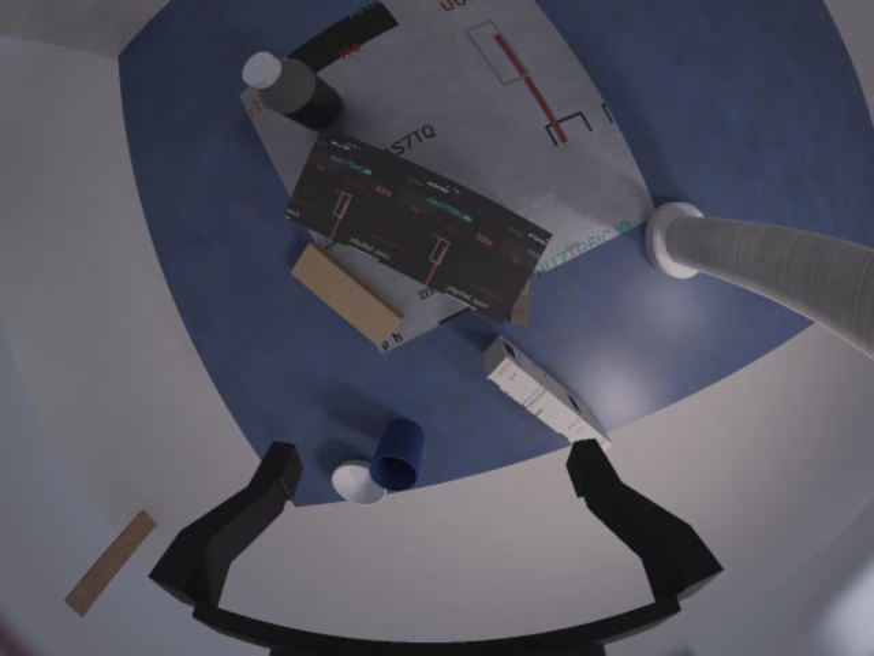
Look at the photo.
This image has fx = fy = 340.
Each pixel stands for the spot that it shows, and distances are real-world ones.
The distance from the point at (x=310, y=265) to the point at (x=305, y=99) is 7.2 in.
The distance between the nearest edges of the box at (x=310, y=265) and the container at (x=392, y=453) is 4.2 in.
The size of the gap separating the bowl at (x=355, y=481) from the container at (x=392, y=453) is 1.2 in.
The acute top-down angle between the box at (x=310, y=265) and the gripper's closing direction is 40°.
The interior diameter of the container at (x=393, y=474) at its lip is 2.1 in.
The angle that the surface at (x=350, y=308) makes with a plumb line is 90°.
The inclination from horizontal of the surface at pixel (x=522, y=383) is 1°.
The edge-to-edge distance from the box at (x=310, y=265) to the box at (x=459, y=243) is 1.5 in.
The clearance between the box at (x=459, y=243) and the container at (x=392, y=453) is 7.6 in.
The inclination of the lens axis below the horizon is 72°.
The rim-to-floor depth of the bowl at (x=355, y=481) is 1.1 in.
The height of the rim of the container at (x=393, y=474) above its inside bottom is 2.9 in.
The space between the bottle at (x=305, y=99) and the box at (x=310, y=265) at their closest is 5.1 in.
